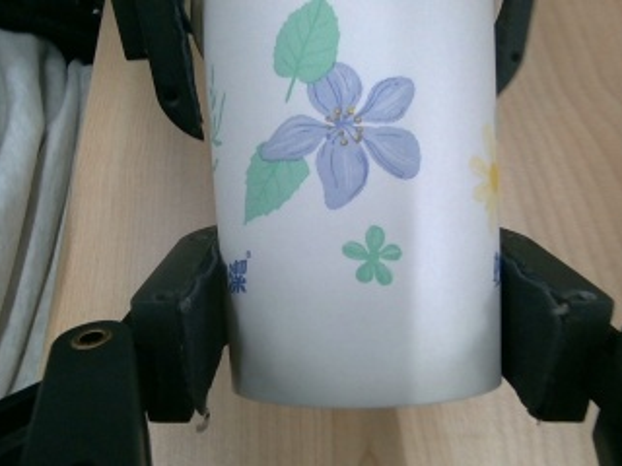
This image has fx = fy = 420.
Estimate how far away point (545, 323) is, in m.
0.069
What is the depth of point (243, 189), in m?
0.076
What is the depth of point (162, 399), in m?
0.069
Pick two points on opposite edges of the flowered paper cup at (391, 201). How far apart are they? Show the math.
Physical size ≈ 5.2 cm
Edge pixels: (216, 205), (496, 199)
Size in the image = √((496 - 216)² + (205 - 199)²) = 280 px
